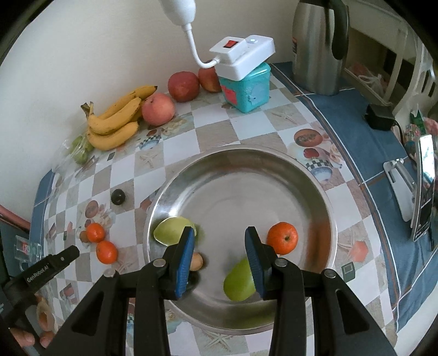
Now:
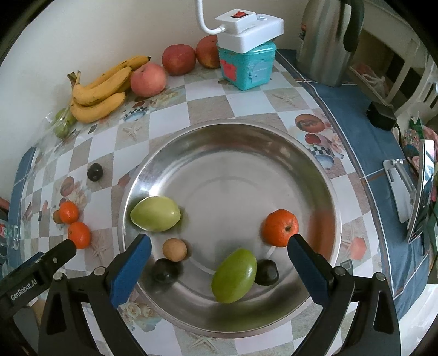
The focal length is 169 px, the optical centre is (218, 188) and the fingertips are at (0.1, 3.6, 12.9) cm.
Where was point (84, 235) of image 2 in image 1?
[111, 252]
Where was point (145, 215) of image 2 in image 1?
[166, 233]
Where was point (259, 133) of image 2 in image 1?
[259, 155]
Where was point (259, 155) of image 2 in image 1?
[262, 174]
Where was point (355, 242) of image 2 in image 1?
[356, 246]
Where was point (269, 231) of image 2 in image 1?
[271, 241]
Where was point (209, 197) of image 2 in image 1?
[220, 215]
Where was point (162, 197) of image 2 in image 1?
[180, 218]
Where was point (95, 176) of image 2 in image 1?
[118, 200]
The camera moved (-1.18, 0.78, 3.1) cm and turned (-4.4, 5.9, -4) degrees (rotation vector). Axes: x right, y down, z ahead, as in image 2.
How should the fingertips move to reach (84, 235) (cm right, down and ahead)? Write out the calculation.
Same point in image 1: (111, 252)
Lens distortion: too large to triangulate
Estimated depth: about 17.0 cm
Right of the camera: about -18.4 cm
Down from the camera: about 6.5 cm
Offset = (right, down, depth) - fingertips = (-18.4, 6.5, 17.0) - (0.1, 3.6, 12.9) = (-18.5, 2.9, 4.1) cm
Between the fingers? no
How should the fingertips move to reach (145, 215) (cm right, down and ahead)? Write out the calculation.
Same point in image 1: (166, 233)
Lens distortion: small
Corrected for the turn = (166, 233) rotated by (4.4, -5.9, 4) degrees = (145, 216)
Shift in y = 216 - 215 = 1 px, too small to triangulate
Estimated depth: about 15.8 cm
Right of the camera: about -7.4 cm
Down from the camera: about 2.8 cm
Offset = (right, down, depth) - fingertips = (-7.4, 2.8, 15.8) - (0.1, 3.6, 12.9) = (-7.5, -0.8, 2.9) cm
Between the fingers? no
